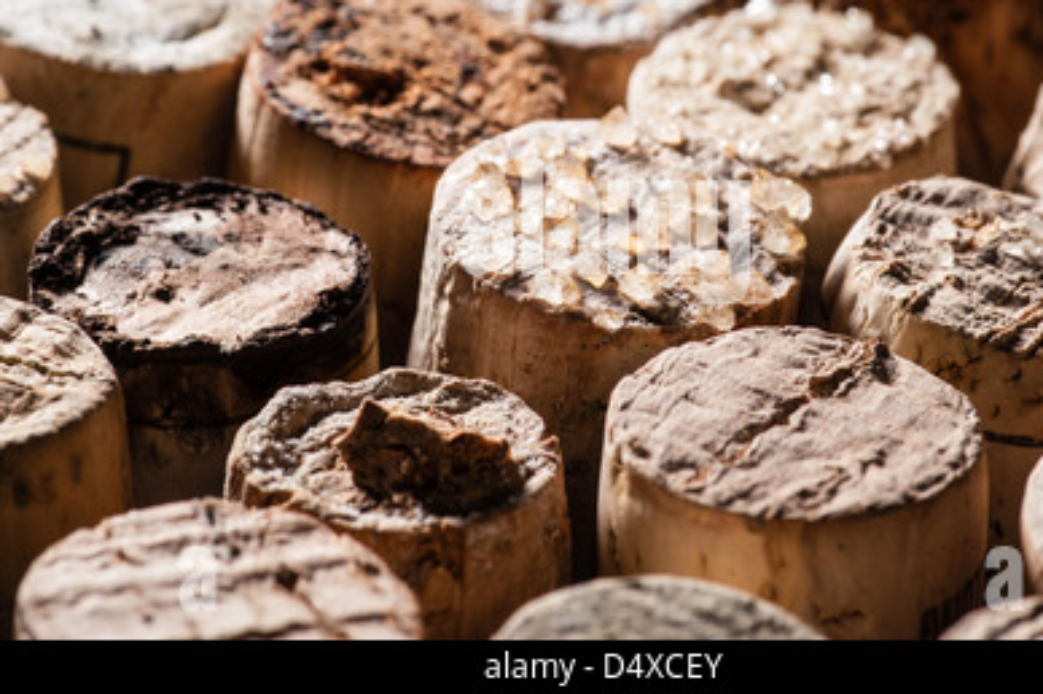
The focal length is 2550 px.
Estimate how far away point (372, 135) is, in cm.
17.1
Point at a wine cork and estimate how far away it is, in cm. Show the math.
Location: (600, 270)
Edge pixels: (412, 351), (794, 184)
Size in the image = √((794 − 412)² + (351 − 184)²) = 417 px
Real size ≈ 2.6 cm
Distance from the camera = focal length × real size ÷ size in the image = 2550 × 2.6 ÷ 417 = 15.9 cm
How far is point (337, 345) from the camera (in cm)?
15.5
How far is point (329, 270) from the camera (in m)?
0.158
